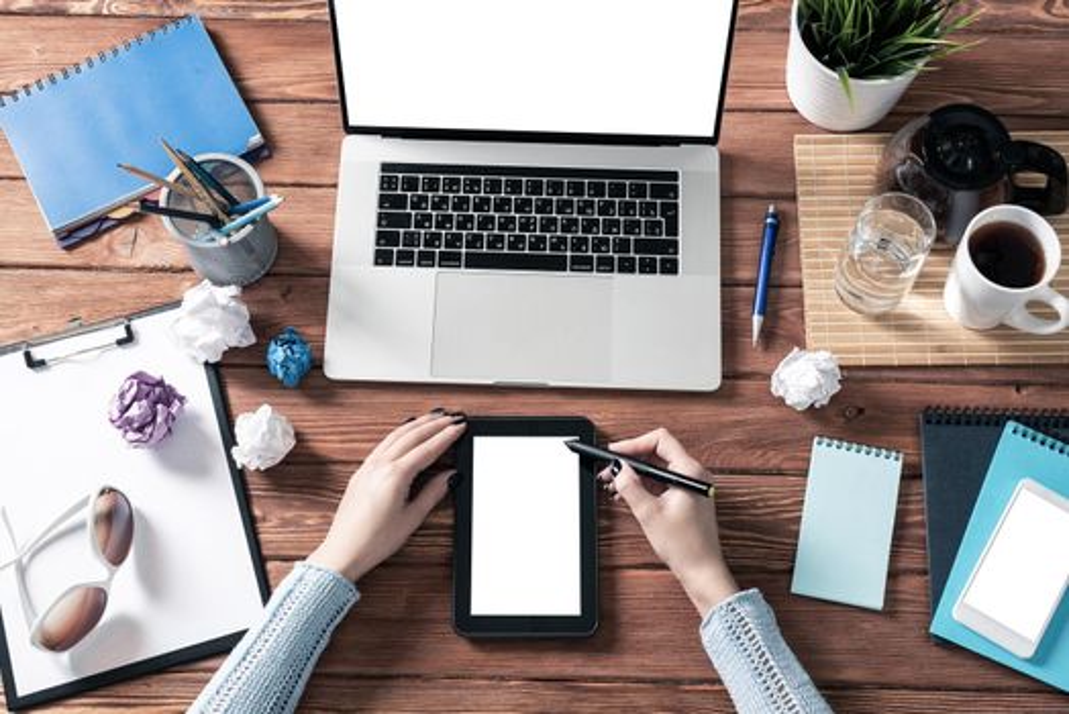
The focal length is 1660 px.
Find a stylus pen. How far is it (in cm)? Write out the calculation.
Location: (643, 468)
Edge pixels: (566, 441), (710, 490)
Size in pixels = √((710 - 566)² + (490 - 441)²) = 152 px
Real size ≈ 13.3 cm
Depth = focal length · real size / size in pixels = 1660 · 13.3 / 152 = 145.2 cm
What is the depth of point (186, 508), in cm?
146.9
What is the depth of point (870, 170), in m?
1.566
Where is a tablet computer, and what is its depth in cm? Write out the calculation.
Location: (525, 531)
Edge pixels: (525, 417), (527, 635)
Size in pixels = √((527 - 525)² + (635 - 417)²) = 218 px
Real size ≈ 19.1 cm
Depth = focal length · real size / size in pixels = 1660 · 19.1 / 218 = 145.4 cm
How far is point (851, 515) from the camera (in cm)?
146.8
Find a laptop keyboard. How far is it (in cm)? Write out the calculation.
Location: (529, 219)
Edge pixels: (378, 215), (678, 223)
Size in pixels = √((678 - 378)² + (223 - 215)²) = 300 px
Real size ≈ 27.8 cm
Depth = focal length · real size / size in pixels = 1660 · 27.8 / 300 = 153.8 cm
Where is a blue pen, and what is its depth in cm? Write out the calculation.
Location: (764, 270)
Edge pixels: (753, 345), (774, 205)
Size in pixels = √((774 - 753)² + (345 - 205)²) = 142 px
Real size ≈ 13.1 cm
Depth = focal length · real size / size in pixels = 1660 · 13.1 / 142 = 153.1 cm
